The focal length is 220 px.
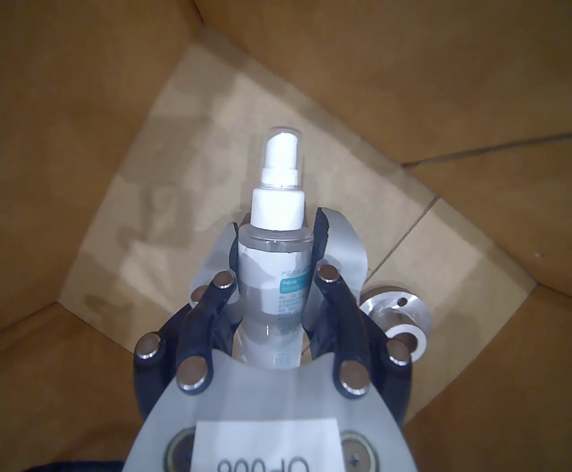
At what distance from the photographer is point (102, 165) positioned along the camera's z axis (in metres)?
0.121

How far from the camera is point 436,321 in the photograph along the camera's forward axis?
14.5 cm

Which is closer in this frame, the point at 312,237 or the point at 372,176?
the point at 312,237

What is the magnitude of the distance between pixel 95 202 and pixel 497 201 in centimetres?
22.0

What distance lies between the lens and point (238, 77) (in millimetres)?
121

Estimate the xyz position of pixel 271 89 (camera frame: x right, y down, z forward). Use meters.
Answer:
(-0.003, -0.082, 0.122)

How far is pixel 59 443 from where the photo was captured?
96 millimetres

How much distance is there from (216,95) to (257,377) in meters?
0.139

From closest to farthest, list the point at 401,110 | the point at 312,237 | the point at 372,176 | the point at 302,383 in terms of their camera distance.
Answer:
the point at 302,383, the point at 401,110, the point at 312,237, the point at 372,176

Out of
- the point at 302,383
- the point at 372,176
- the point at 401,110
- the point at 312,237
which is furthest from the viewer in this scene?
the point at 372,176

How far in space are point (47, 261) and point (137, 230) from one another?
0.175 ft

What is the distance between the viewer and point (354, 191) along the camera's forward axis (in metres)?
0.132

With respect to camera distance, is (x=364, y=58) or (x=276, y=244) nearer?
(x=364, y=58)

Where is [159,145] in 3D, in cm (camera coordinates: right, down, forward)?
(-7.1, -5.2, 13.1)

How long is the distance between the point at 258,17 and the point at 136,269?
158mm

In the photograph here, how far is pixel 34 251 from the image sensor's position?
0.368ft

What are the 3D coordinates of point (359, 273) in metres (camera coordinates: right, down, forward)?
(0.037, 0.019, 0.096)

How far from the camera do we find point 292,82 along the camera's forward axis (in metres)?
0.117

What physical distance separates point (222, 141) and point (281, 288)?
9.2cm

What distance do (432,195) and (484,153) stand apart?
6.4 centimetres

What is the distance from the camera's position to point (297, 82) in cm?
11.4

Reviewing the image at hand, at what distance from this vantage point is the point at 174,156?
13.2 centimetres

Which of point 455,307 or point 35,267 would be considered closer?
point 35,267
